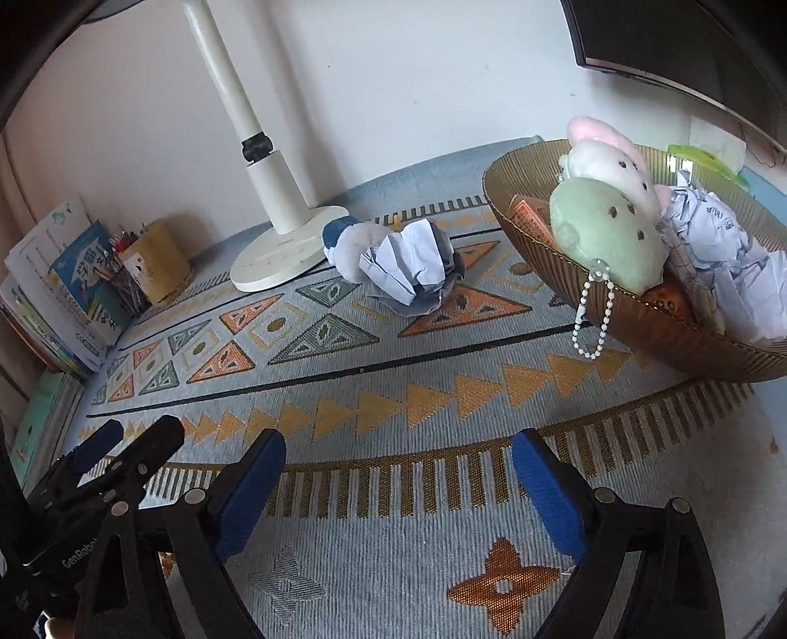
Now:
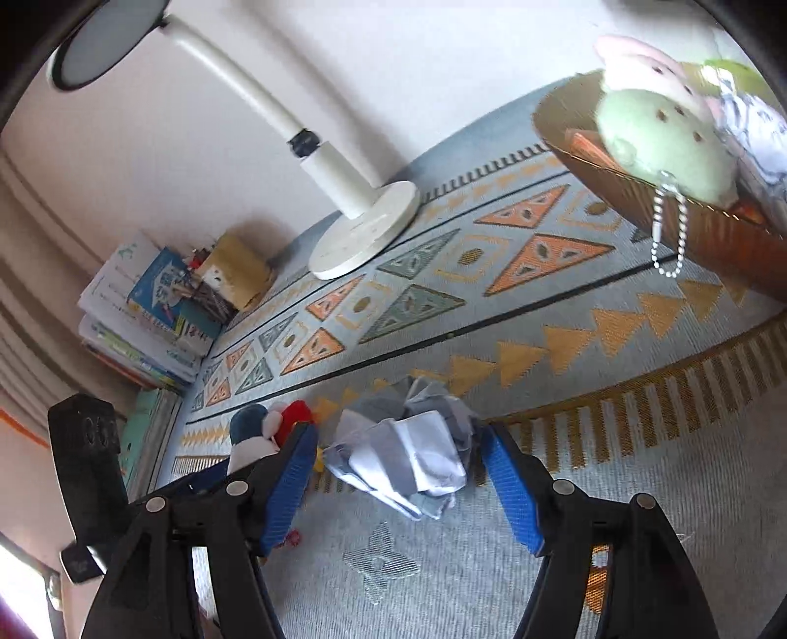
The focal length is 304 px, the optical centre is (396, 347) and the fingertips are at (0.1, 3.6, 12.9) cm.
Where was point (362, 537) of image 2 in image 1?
[267, 559]
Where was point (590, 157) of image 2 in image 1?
[530, 227]
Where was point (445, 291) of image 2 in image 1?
[360, 325]
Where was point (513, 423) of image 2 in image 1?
[417, 461]
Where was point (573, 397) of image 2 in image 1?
[476, 442]
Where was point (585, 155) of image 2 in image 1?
[525, 223]
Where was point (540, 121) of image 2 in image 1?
[490, 180]
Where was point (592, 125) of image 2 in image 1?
[541, 196]
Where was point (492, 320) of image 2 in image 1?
[403, 361]
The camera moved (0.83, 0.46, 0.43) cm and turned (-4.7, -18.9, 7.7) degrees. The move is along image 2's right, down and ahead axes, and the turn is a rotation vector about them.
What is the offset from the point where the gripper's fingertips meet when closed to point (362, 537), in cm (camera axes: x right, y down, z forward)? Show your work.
Same point in image 1: (267, 559)
Lens distortion: too large to triangulate
Estimated depth ≈ 13.3 cm
Right of the camera ≈ -1.7 cm
Down from the camera ≈ 9.7 cm
Offset = (right, down, depth) - fingertips = (-1.7, 9.7, 13.3) - (0.1, 3.6, 12.9) = (-1.8, 6.1, 0.4) cm
Would the fingertips close on that exact spot? no
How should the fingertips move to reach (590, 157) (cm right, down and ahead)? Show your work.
Same point in image 1: (530, 227)
Lens distortion: too large to triangulate
Estimated depth ≈ 11.0 cm
Right of the camera ≈ 10.1 cm
Down from the camera ≈ -9.9 cm
Offset = (right, down, depth) - fingertips = (10.1, -9.9, 11.0) - (0.1, 3.6, 12.9) = (10.0, -13.5, -1.9) cm
Would the fingertips close on that exact spot? no
